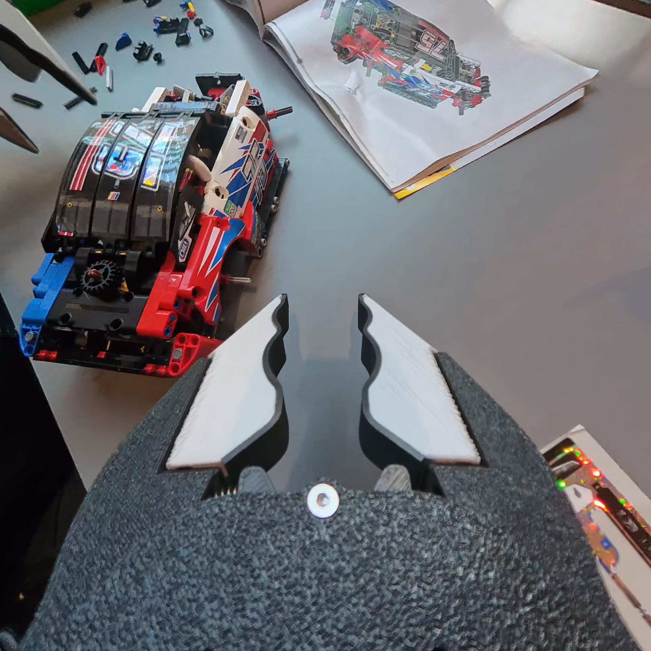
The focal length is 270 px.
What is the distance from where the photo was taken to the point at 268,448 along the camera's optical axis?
0.229 feet

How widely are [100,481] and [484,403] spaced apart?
0.311 ft

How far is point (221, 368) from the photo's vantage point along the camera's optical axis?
0.287 feet

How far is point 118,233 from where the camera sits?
0.15 m

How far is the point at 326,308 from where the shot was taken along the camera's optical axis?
191mm

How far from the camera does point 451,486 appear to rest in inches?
2.27

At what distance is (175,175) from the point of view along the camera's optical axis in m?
0.15

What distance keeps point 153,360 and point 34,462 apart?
0.706ft

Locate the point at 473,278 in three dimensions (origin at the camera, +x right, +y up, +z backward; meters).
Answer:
(0.101, 0.032, -0.185)

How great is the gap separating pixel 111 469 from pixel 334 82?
12.83 inches

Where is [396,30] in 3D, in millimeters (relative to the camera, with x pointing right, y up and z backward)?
(67, 279, -258)

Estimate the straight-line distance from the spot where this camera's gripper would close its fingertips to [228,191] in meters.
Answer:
0.10

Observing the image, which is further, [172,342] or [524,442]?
[172,342]

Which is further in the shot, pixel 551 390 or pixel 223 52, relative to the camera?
pixel 223 52

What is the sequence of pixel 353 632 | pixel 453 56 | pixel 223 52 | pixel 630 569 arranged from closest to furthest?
pixel 353 632 → pixel 630 569 → pixel 453 56 → pixel 223 52

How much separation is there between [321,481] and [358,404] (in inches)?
1.86

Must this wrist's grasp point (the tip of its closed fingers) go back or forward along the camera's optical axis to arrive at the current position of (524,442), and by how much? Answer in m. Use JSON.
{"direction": "back", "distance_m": 0.086}

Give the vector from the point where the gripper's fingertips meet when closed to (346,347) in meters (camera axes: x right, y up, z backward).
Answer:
(0.014, -0.028, -0.028)

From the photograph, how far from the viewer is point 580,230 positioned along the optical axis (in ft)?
0.61

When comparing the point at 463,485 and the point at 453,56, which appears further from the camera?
the point at 453,56

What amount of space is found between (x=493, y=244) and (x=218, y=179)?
7.53 inches

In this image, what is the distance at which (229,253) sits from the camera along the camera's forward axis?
21.4cm

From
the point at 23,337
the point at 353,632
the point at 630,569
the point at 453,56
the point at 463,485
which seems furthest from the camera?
the point at 453,56

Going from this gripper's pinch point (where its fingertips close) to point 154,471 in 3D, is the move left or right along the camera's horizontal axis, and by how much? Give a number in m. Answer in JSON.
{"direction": "left", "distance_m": 0.037}

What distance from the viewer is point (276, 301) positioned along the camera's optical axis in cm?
12.6

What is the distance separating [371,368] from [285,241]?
0.14 meters

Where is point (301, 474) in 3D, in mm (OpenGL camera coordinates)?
(-14, -87, -159)
